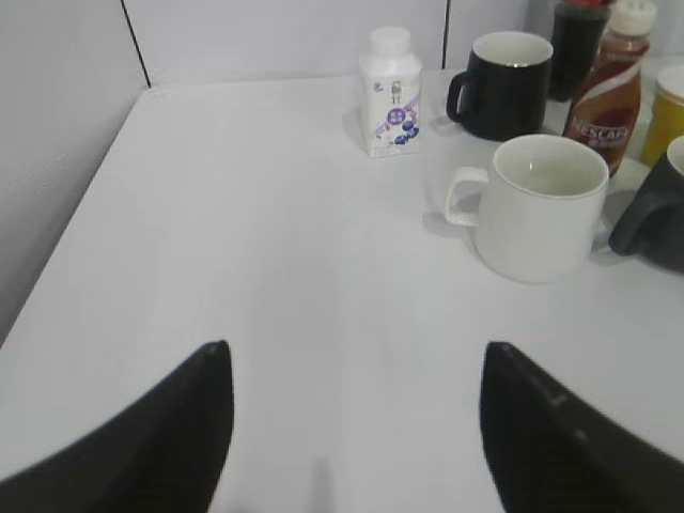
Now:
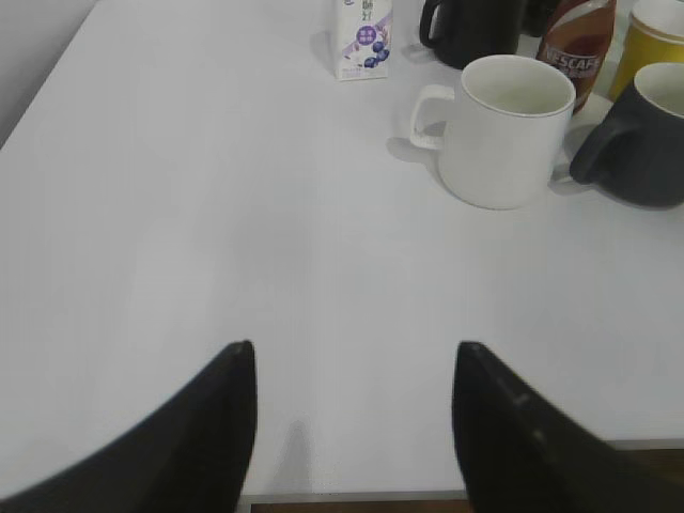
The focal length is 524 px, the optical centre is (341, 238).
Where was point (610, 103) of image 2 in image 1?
[645, 168]
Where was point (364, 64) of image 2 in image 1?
[395, 142]
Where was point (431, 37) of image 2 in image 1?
[458, 112]
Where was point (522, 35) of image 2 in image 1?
[548, 101]
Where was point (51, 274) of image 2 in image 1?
[109, 369]
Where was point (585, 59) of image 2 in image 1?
[614, 130]
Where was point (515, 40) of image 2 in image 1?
[542, 107]
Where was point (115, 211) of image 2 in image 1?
[166, 301]
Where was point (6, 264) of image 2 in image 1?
[66, 360]
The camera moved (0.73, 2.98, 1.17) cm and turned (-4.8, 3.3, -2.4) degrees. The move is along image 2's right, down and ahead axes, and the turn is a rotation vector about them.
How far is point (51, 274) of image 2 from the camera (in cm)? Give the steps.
Match in image 1: (109, 369)
Lens distortion: small
Without the rotation = (109, 369) rotated by (4.8, -3.3, 2.4) degrees = (72, 316)
Shift in y = 316 - 274 = 42 px
Pixels from centre = 316 - 238 = 78 px
Depth = (focal length * move down - pixels from centre * move ahead) / shift = (524 * 2.98 - 78 * 1.17) / 42 = (1561.52 - 91.26) / 42 = 1470.26 / 42 = 35.0 cm
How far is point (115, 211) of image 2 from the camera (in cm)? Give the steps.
Match in image 1: (166, 301)
Lens distortion: small
Without the rotation = (166, 301) rotated by (4.8, -3.3, 2.4) degrees = (131, 250)
Shift in y = 250 - 211 = 39 px
Pixels from centre = 250 - 238 = 12 px
Depth = (focal length * move down - pixels from centre * move ahead) / shift = (524 * 2.98 - 12 * 1.17) / 39 = (1561.52 - 14.04) / 39 = 1547.48 / 39 = 39.7 cm
